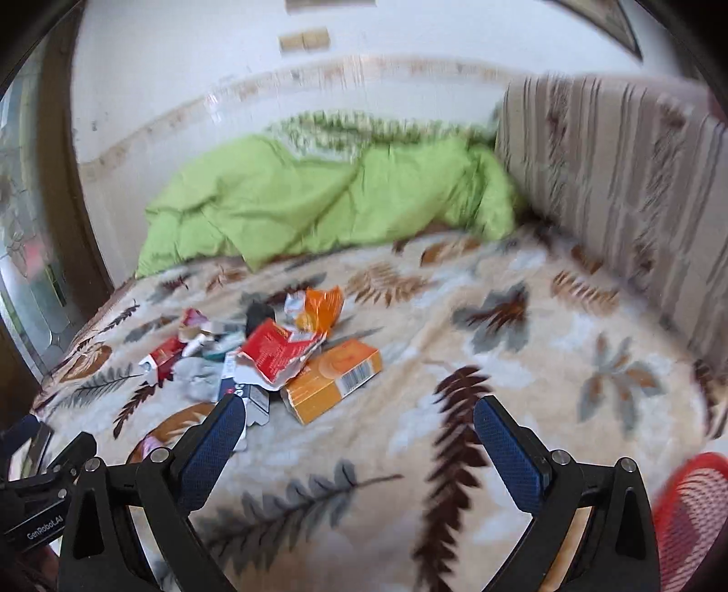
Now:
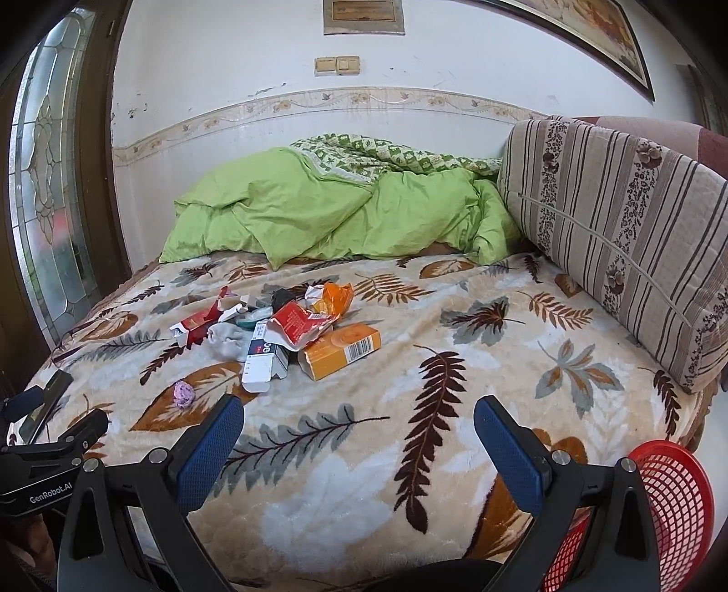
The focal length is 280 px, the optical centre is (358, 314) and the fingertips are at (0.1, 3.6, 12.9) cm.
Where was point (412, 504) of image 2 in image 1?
[435, 584]
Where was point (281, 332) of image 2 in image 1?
[254, 368]
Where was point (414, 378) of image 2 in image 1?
[428, 413]
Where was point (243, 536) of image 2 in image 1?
out of view
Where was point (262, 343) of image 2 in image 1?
[233, 384]
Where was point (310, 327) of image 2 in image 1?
[291, 356]
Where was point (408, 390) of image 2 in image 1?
[422, 431]
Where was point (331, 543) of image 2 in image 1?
out of view
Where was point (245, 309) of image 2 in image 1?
[210, 340]
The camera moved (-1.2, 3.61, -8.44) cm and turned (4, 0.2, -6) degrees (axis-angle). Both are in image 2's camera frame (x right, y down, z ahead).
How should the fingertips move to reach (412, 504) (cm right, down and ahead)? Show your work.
In image 1: (435, 584)
Lens distortion: too large to triangulate
Estimated depth ≈ 18.3 cm
Right of the camera ≈ 4.2 cm
Down from the camera ≈ 15.1 cm
Offset = (right, down, depth) - fingertips = (4.2, 15.1, 18.3) - (0.1, 3.6, 12.9) = (4.1, 11.5, 5.4) cm
Between the fingers? no
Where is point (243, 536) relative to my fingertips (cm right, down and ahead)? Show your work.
In image 1: out of view, so can't triangulate
Estimated depth ≈ 15.6 cm
Right of the camera ≈ -9.2 cm
Down from the camera ≈ 17.7 cm
Offset = (right, down, depth) - fingertips = (-9.2, 17.7, 15.6) - (0.1, 3.6, 12.9) = (-9.3, 14.1, 2.7) cm
Between the fingers? no
